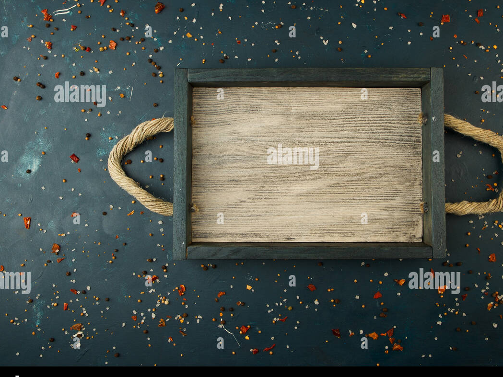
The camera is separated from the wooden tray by forty-four centimetres.
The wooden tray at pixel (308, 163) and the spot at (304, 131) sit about three centimetres from each other.
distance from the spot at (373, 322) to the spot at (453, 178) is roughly eighteen centimetres
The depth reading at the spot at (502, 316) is forty-seven centimetres.
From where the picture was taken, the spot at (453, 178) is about forty-seven centimetres away.
